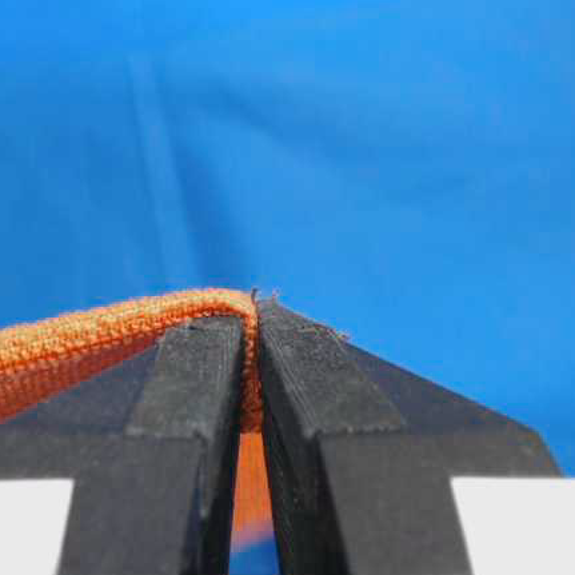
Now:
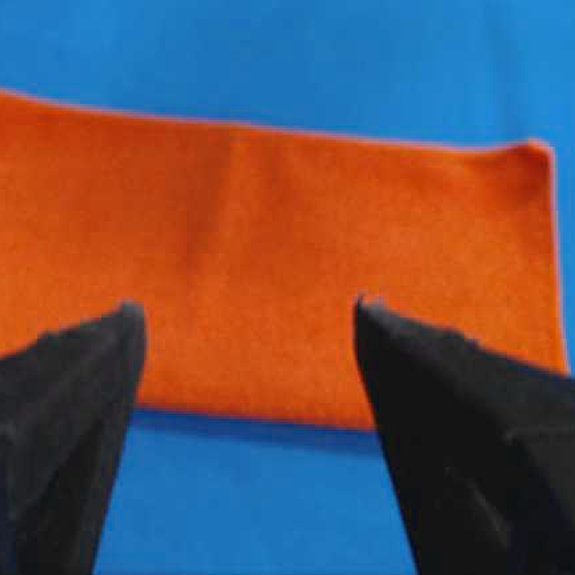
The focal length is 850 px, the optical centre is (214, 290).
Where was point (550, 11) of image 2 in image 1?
[267, 159]
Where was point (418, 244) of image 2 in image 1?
out of view
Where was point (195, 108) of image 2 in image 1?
out of view
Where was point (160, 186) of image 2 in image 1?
out of view
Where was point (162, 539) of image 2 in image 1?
out of view
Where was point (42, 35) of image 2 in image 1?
out of view
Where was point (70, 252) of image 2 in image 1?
out of view
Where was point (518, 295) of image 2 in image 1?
out of view
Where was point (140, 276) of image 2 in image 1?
out of view
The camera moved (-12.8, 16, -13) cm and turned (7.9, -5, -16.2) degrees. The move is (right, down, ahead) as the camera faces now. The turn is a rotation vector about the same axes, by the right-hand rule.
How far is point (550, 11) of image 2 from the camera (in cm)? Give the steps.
Match in image 1: (267, 159)
Lens distortion: small
With the camera's turn undone = (267, 159) rotated by (-7.9, 5, 16.2) degrees = (358, 305)
Parallax in y = 305 − 11 = 294 px
Pixels from centre = 305 − 290 = 15 px
Depth = (focal length × move down − pixels from centre × move ahead) / parallax = (850 × 16 − 15 × (-13)) / 294 = (13600 − (-195)) / 294 = 13795 / 294 = 46.9 cm
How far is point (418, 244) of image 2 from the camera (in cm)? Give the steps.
Match in image 1: out of view, so can't triangulate
Depth ≈ 38.3 cm
